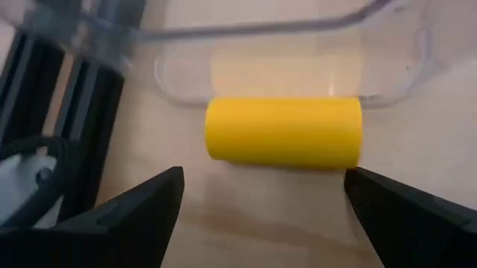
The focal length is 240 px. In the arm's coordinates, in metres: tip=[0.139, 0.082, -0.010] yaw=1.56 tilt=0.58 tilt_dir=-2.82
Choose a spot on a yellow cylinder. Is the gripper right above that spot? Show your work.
Yellow cylinder: pixel (283, 133)
Where the gripper would land: (264, 179)
Error right in the image ≈ 0.011 m
Error up in the image ≈ 0.016 m
Image right, in the arm's axes = (cos(yaw), sin(yaw)) = (cos(1.56), sin(1.56)) = (0.011, 1.000)
Image up, in the arm's axes = (-sin(yaw), cos(yaw)) = (-1.000, 0.011)
Move = error right * image right + error up * image up = 0.011 * (0.011, 1.000) + 0.016 * (-1.000, 0.011) = (-0.016, 0.011) m
Goal = tip + move = (0.139, 0.082) + (-0.016, 0.011) = (0.123, 0.093) m
Distance to move = sqrt((-0.016)^2 + 0.011^2) = 0.019 m
Lined up (within 0.02 m)? 0.019 < 0.02, so yes
